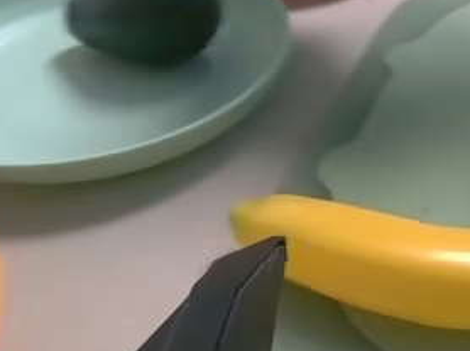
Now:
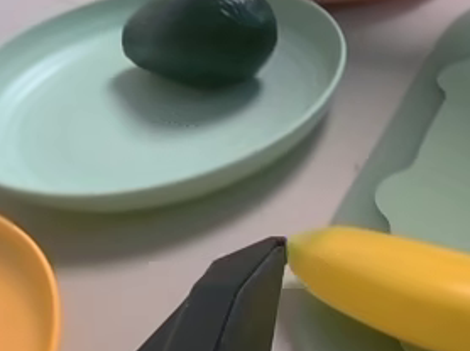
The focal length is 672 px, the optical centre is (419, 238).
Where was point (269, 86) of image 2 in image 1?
[215, 64]
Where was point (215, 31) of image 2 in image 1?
[159, 7]
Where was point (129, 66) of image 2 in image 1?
[72, 44]
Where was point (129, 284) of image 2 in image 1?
[71, 255]
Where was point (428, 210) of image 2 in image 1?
[371, 182]
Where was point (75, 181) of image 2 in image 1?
[15, 155]
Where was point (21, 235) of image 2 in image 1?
out of view
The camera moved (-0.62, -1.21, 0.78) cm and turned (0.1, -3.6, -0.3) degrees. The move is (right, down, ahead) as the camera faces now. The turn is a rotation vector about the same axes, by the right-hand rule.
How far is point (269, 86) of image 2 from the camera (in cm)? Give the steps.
Same point in image 1: (215, 64)
Lens distortion: small
With the camera's turn undone = (215, 64) rotated by (-0.1, 3.6, 0.3) degrees = (261, 67)
Shift in y = 67 - 86 = -19 px
Pixels from centre = 67 - 238 = -171 px
Depth = (focal length × move down - pixels from centre × move ahead) / shift = (672 × (-1.21) - (-171) × 0.78) / (-19) = (-813.12 - (-133.38)) / (-19) = -679.74 / (-19) = 35.8 cm
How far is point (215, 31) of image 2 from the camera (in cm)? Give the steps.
Same point in image 1: (159, 7)
Lens distortion: small
With the camera's turn undone = (159, 7) rotated by (-0.1, 3.6, 0.3) degrees = (208, 12)
Shift in y = 12 - 31 = -19 px
Pixels from centre = 12 - 238 = -226 px
Depth = (focal length × move down - pixels from centre × move ahead) / shift = (672 × (-1.21) - (-226) × 0.78) / (-19) = (-813.12 - (-176.28)) / (-19) = -636.84 / (-19) = 33.5 cm
